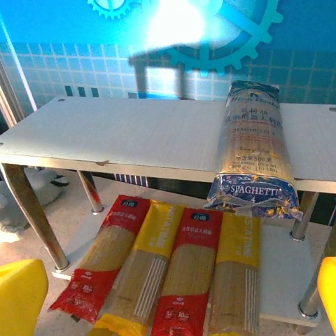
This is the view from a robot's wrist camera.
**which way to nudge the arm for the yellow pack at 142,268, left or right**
left

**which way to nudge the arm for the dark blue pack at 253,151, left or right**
right

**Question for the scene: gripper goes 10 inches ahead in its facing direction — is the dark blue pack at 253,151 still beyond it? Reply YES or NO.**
NO

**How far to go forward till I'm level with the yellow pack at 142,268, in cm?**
29.9 centimetres

